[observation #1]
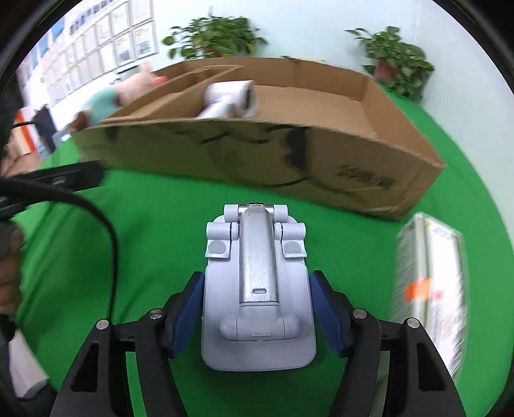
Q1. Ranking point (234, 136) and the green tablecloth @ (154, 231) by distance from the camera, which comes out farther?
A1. the green tablecloth @ (154, 231)

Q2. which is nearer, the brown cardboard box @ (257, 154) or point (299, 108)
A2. the brown cardboard box @ (257, 154)

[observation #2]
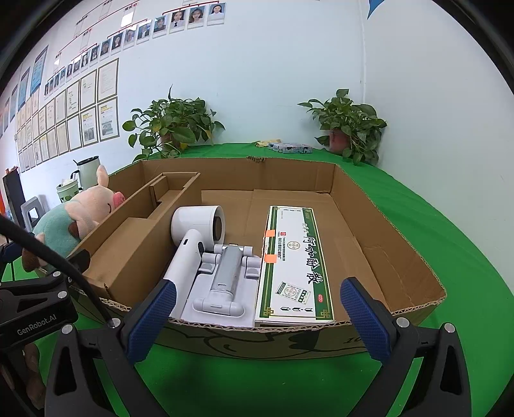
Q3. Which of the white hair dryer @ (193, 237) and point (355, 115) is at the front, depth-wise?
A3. the white hair dryer @ (193, 237)

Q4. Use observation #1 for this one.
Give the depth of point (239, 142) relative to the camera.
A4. 0.134 m

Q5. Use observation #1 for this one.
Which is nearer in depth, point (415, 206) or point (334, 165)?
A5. point (334, 165)

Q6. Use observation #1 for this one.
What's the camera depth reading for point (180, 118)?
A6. 0.197 m

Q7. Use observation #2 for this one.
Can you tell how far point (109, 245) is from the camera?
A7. 0.172 m

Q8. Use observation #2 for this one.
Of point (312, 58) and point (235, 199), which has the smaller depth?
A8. point (235, 199)

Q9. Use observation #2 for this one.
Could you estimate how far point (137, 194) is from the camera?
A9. 0.251 m

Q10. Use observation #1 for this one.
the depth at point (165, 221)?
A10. 0.157 m

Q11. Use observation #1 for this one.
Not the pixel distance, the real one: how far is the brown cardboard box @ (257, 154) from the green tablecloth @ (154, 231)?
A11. 0.105 m

